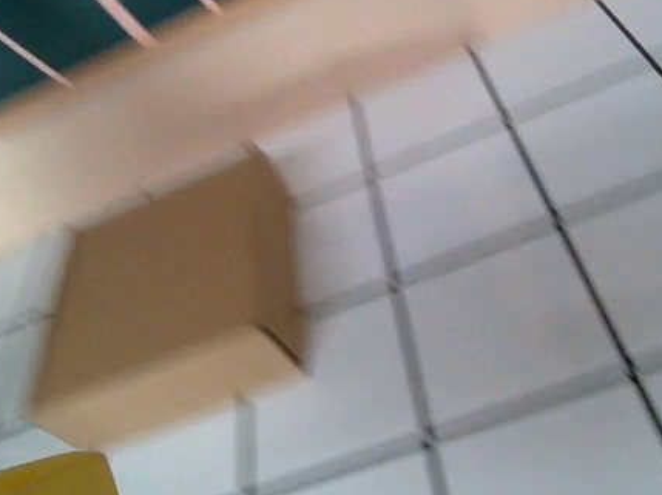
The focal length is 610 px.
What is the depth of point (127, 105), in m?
0.47
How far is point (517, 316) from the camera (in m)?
0.32
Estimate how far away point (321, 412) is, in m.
0.32
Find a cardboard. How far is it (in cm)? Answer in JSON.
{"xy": [178, 319], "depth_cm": 33.1}
